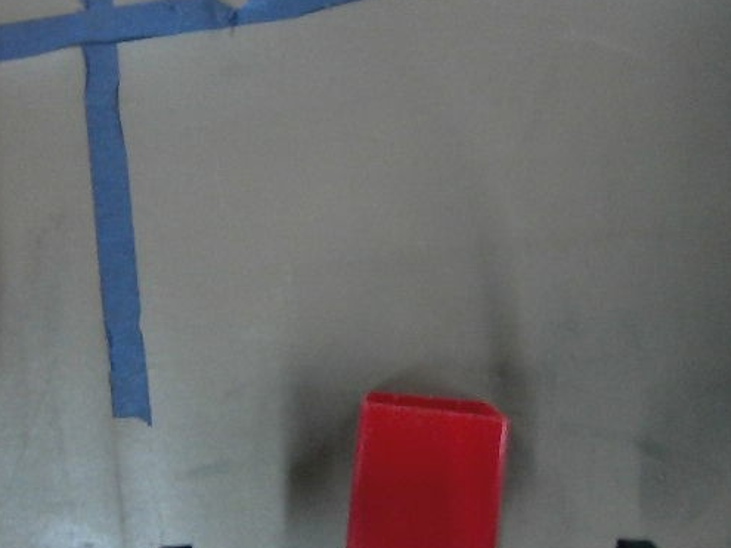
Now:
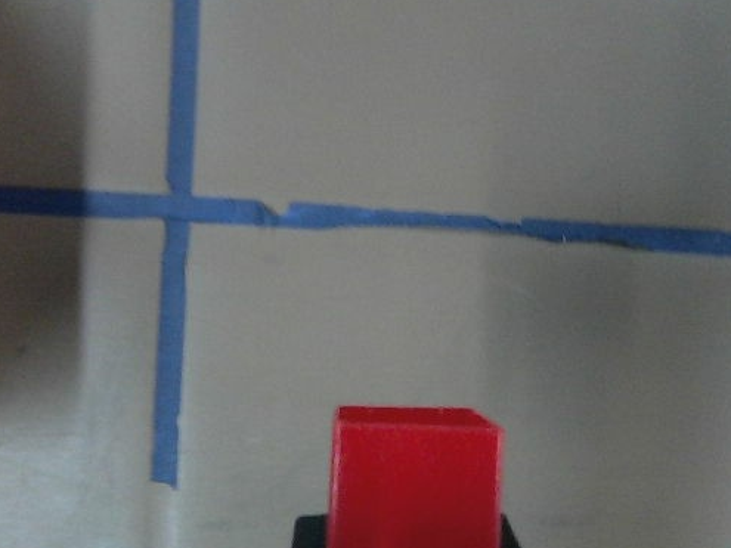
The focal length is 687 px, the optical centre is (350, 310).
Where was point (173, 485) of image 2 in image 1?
[145, 418]
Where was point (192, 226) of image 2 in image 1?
[120, 49]
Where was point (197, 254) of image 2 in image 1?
[131, 85]
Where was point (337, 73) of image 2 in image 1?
out of view
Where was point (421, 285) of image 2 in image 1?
[459, 68]
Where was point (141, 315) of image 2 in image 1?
[67, 184]
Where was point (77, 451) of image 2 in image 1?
[8, 390]
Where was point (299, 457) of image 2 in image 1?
[320, 350]
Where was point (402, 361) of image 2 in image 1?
[450, 183]
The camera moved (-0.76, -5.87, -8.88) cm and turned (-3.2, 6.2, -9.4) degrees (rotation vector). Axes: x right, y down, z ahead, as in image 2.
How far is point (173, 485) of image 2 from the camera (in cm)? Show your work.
Match in image 1: (145, 418)
Lens distortion: small
Without the rotation = (145, 418) rotated by (3.2, -6.2, 9.4) degrees = (50, 340)
Disparity in y = 340 - 485 = -145 px
Pixels from centre = 340 - 310 = 30 px
Depth = (focal length * move down - pixels from centre * move ahead) / disparity = (687 * (-5.87) - 30 * (-8.88)) / (-145) = (-4032.69 - (-266.4)) / (-145) = -3766.29 / (-145) = 26.0 cm
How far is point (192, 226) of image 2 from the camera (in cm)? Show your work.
Match in image 1: (120, 49)
Lens distortion: small
Without the rotation = (120, 49) rotated by (3.2, -6.2, 9.4) degrees = (80, -51)
Disparity in y = -51 - 226 = -277 px
Pixels from centre = -51 - 310 = -361 px
Depth = (focal length * move down - pixels from centre * move ahead) / disparity = (687 * (-5.87) - (-361) * (-8.88)) / (-277) = (-4032.69 - 3205.68) / (-277) = -7238.37 / (-277) = 26.1 cm
